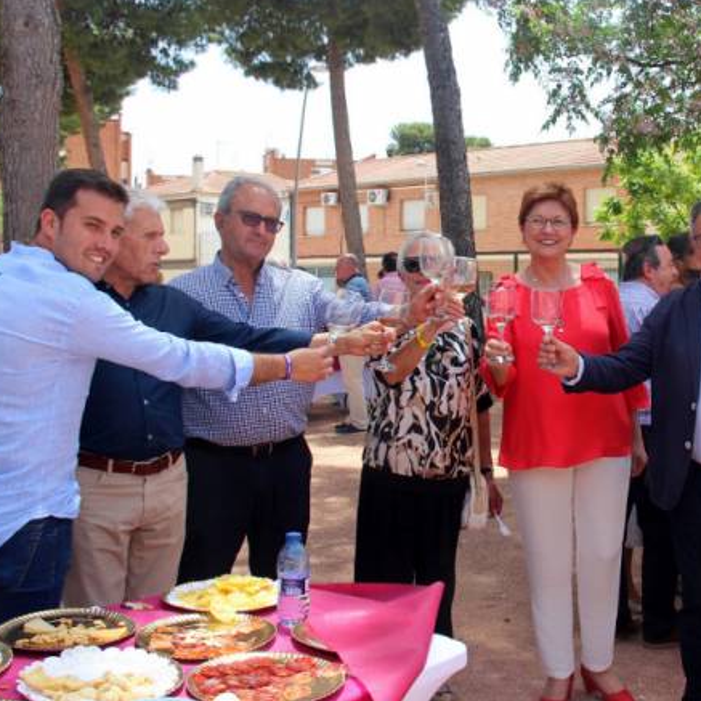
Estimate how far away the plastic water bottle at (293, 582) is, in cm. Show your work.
Endpoints: (293, 531), (293, 632)
Actual size ≈ 27.9 cm
Size in pixels = 632 − 531 = 101 px
Focal length ≈ 970 px
Distance from the camera = focal length × actual size / size in pixels = 970 × 27.9 / 101 = 268.0 cm
